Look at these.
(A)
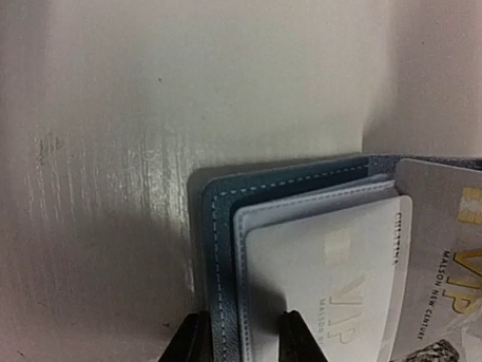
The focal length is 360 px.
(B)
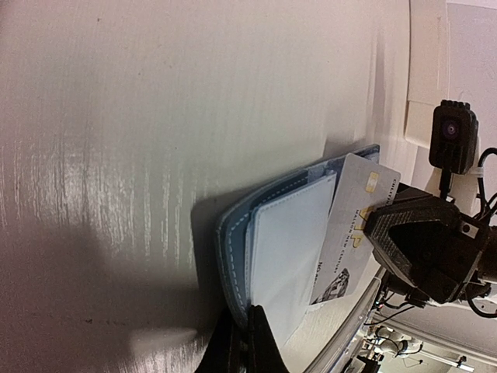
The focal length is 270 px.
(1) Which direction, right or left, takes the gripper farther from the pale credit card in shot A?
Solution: Left
